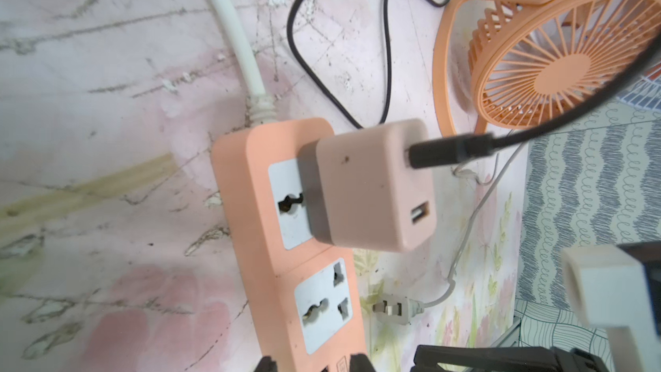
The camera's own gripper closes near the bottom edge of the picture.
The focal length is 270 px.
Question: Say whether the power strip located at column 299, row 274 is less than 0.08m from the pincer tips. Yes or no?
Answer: Yes

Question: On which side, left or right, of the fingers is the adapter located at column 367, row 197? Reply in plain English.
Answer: With the gripper as reference, the adapter located at column 367, row 197 sits to the right.

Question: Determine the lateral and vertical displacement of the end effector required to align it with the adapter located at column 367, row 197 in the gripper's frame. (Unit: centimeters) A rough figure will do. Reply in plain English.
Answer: The in-plane displacement from the gripper axis to the adapter located at column 367, row 197 amounts to 2cm right and 5cm up.

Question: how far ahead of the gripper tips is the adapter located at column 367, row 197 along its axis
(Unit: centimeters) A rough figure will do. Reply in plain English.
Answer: Along where the gripper points, the separation between its tips and the adapter located at column 367, row 197 is 2cm.

